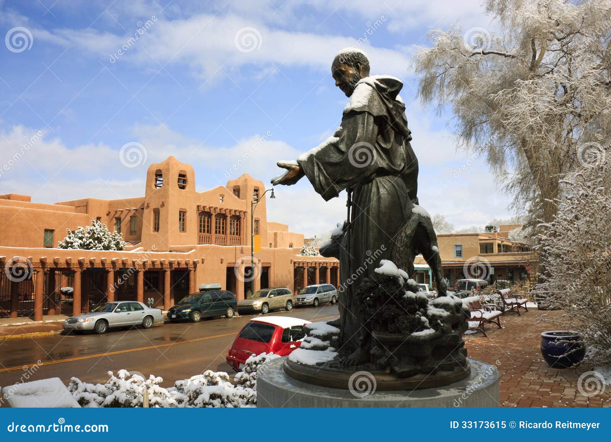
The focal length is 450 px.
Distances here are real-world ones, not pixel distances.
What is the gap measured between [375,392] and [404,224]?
143 cm

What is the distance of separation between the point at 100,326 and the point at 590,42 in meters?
23.2

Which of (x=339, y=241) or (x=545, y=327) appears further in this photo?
(x=545, y=327)

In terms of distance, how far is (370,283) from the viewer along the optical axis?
11.2 ft

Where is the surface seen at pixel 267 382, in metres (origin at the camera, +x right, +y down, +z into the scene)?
(-0.30, 1.26, 3.52)

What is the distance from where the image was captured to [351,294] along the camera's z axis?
3980 mm

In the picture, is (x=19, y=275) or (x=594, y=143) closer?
(x=594, y=143)

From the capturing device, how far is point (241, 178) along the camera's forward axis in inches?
1550

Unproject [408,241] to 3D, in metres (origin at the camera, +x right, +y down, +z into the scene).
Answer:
(0.87, 0.17, 3.82)

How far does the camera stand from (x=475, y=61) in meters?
22.6

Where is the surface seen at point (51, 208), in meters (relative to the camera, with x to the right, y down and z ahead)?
(-18.80, -0.90, 33.34)

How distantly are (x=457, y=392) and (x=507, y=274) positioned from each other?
50878mm

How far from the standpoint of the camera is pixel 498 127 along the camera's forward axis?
68.8 ft

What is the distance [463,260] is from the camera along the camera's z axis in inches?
2072

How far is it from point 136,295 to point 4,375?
1757 cm

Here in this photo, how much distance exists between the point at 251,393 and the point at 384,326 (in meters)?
3.31

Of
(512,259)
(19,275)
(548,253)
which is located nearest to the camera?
(548,253)

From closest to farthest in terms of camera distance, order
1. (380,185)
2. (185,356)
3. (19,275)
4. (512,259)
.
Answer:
(380,185) < (185,356) < (19,275) < (512,259)

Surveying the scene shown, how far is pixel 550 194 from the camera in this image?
59.2 feet

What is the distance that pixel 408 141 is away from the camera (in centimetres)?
412

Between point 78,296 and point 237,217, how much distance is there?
647 inches

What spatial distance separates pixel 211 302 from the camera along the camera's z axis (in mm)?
23656

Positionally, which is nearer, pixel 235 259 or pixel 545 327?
pixel 545 327
